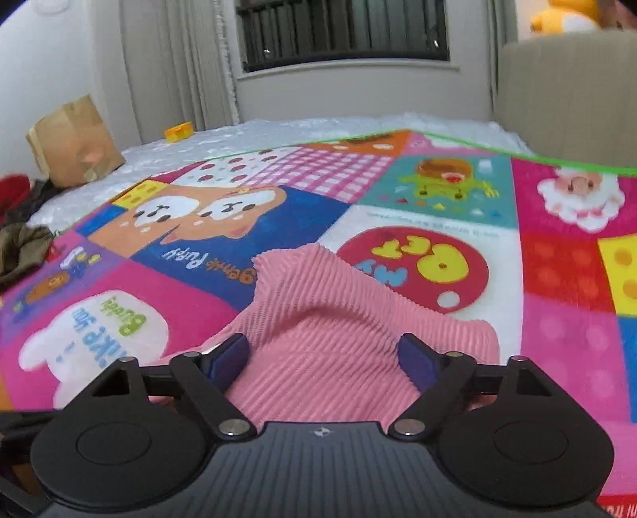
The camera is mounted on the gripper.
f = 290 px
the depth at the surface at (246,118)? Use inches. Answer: 72.1
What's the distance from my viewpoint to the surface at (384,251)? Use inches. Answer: 9.9
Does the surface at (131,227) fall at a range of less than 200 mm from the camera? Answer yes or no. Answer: No.
